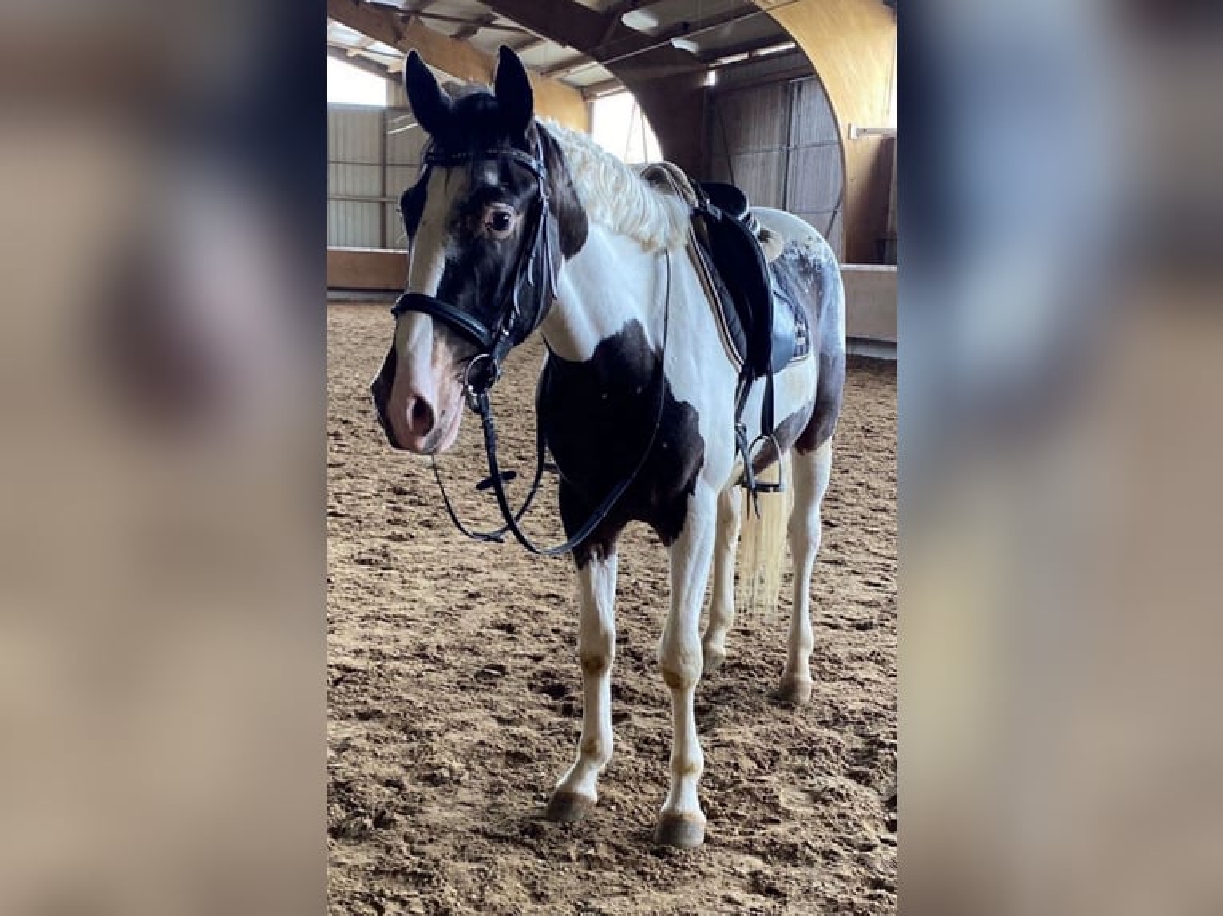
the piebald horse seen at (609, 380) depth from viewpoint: 282 centimetres
